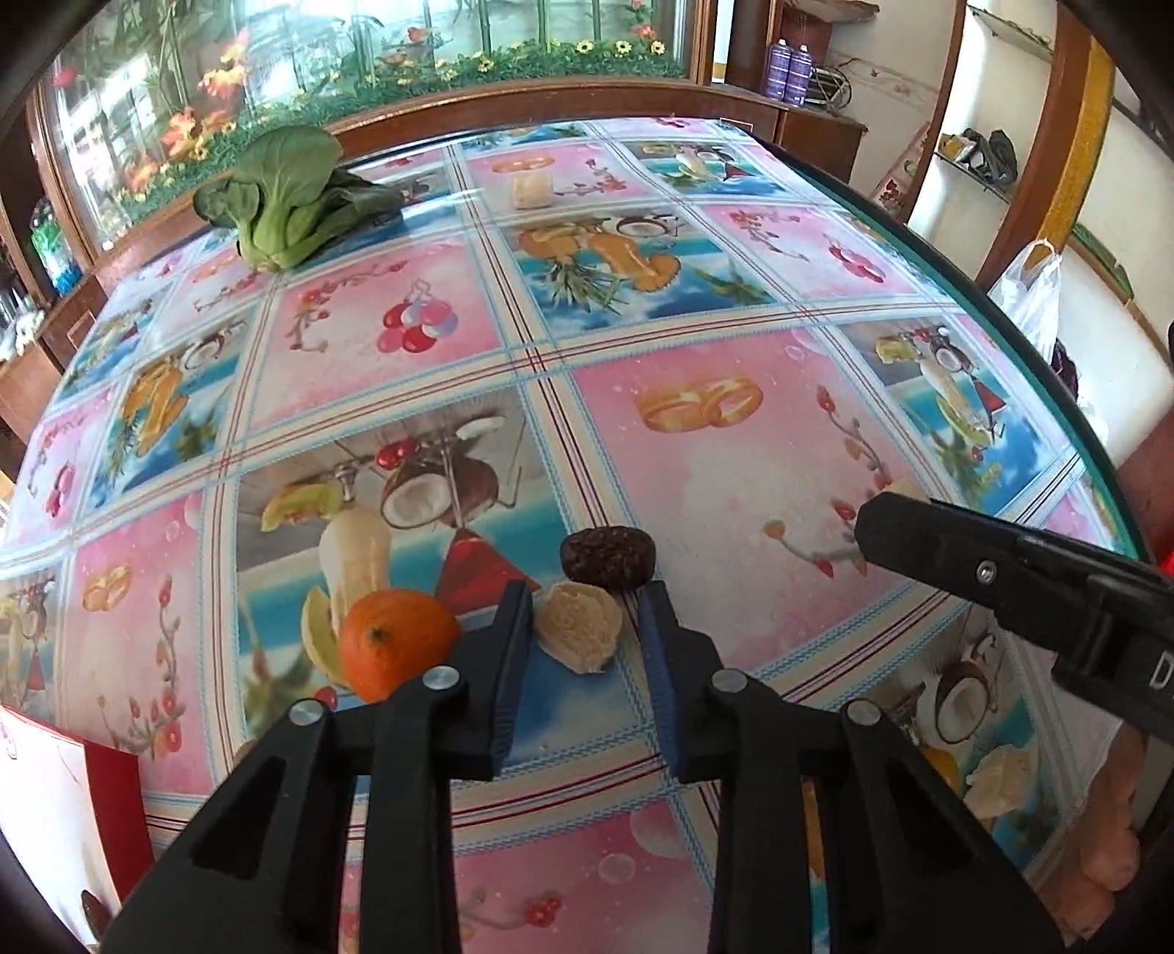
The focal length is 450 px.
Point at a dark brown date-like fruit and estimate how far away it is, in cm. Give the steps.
Pixel: (608, 558)
Edges: (560, 558), (655, 558)
Apparent size = 655 − 560 = 95 px
True size ≈ 2.7 cm
Distance from the camera = focal length × true size ÷ apparent size = 450 × 2.7 ÷ 95 = 12.8 cm
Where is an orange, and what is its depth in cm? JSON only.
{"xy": [397, 643], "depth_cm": 9.2}
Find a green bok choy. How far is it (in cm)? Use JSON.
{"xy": [290, 202], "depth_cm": 20.5}
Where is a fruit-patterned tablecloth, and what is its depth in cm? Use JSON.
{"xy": [733, 470], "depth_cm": 15.1}
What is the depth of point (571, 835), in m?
0.091
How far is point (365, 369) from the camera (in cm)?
17.9
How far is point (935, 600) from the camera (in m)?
0.123
